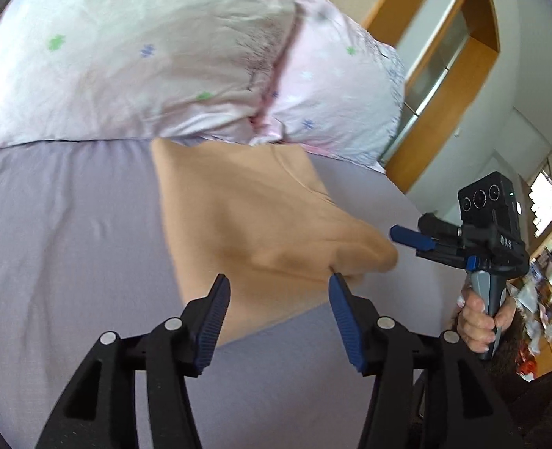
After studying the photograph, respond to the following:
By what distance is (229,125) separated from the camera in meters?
0.35

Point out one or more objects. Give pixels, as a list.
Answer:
- lavender bed (61, 232)

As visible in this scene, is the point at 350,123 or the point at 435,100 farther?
the point at 435,100

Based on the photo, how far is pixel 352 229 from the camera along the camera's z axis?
0.796ft

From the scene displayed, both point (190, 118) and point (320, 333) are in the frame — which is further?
point (190, 118)

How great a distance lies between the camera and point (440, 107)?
1276 millimetres

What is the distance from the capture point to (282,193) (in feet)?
0.85

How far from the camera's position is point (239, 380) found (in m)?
0.14

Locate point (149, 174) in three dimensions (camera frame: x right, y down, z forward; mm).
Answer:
(-152, -60, 246)

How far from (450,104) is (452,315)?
1.69 metres

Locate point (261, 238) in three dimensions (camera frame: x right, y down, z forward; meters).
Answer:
(-0.012, 0.011, 0.195)

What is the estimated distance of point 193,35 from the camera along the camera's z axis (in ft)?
0.72

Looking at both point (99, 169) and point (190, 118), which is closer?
point (99, 169)

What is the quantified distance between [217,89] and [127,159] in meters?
0.17

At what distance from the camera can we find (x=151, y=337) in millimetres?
66

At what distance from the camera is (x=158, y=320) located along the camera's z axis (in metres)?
0.15

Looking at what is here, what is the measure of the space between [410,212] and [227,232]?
60.2 centimetres

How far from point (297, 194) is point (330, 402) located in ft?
0.73
